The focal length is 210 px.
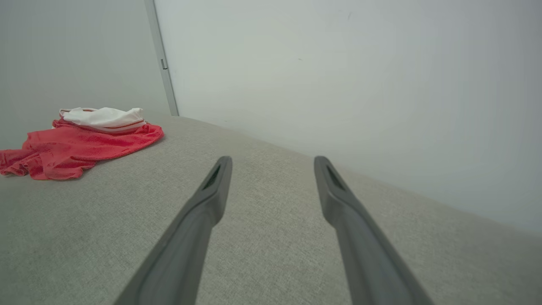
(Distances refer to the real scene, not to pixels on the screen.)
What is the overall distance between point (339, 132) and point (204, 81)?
0.491m

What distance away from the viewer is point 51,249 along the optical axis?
216mm

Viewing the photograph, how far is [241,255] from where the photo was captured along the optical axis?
215mm

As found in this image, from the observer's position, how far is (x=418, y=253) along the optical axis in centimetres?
22.4

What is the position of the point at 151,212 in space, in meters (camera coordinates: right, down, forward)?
(-0.151, 0.079, 0.261)

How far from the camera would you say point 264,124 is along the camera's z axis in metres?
0.643

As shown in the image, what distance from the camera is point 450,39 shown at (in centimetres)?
34.3

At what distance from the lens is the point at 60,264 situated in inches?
7.96

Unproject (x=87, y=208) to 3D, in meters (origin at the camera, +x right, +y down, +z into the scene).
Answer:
(-0.240, 0.078, 0.265)

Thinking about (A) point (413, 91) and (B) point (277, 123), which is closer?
(A) point (413, 91)

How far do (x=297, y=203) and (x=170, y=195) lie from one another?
0.580 ft

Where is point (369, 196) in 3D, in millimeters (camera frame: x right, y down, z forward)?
(150, 71, 310)

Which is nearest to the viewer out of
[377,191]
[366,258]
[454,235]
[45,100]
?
[366,258]

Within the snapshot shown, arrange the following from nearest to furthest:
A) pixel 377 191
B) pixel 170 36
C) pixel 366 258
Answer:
1. pixel 366 258
2. pixel 377 191
3. pixel 170 36

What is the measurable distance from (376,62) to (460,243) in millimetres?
342

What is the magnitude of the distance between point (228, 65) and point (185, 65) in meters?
0.214

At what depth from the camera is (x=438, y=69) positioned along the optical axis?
0.368 metres

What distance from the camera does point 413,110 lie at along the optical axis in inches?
16.27

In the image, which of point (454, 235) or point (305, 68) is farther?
point (305, 68)

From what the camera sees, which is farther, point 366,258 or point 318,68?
point 318,68

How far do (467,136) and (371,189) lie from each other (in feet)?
0.772

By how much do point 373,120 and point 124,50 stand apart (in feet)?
2.587

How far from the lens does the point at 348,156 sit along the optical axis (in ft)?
1.731
